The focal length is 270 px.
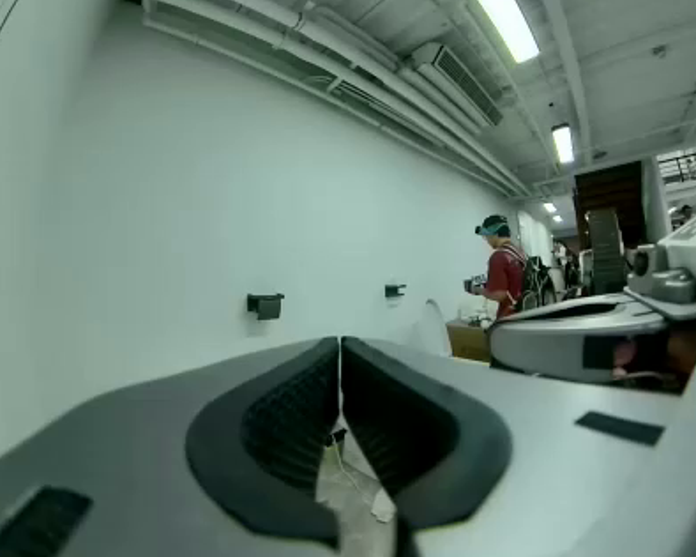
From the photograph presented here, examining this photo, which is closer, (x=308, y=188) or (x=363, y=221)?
(x=308, y=188)

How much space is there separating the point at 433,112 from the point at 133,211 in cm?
223.8

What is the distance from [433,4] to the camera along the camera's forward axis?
111.1 centimetres

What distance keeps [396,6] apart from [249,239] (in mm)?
1803

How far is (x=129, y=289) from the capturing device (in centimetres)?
106.1

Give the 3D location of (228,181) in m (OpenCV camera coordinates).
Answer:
(-0.671, -0.519, 1.333)

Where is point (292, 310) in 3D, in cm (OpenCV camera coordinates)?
(-33.6, 20.0, 164.4)

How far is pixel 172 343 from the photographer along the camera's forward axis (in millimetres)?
1206

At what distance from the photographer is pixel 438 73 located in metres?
1.519

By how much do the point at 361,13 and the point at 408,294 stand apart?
2273 mm

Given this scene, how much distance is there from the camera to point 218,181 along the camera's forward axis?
1.294 m

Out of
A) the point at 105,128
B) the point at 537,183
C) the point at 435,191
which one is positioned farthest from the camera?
the point at 537,183

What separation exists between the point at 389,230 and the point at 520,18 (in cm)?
178.9

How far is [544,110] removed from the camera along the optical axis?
2.141 metres

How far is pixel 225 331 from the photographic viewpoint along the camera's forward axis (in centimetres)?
138.4

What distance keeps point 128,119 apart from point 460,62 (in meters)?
2.255

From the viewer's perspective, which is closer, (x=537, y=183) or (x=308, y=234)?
(x=308, y=234)

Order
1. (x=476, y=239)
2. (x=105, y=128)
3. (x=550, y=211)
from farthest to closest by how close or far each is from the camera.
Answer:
(x=550, y=211)
(x=476, y=239)
(x=105, y=128)

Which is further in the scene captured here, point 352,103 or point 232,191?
point 352,103

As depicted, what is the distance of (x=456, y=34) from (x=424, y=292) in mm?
2240

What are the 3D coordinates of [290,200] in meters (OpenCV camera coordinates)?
(-0.364, -0.480, 1.598)

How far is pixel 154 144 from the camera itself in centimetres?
104.8

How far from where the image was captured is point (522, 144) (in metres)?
2.987
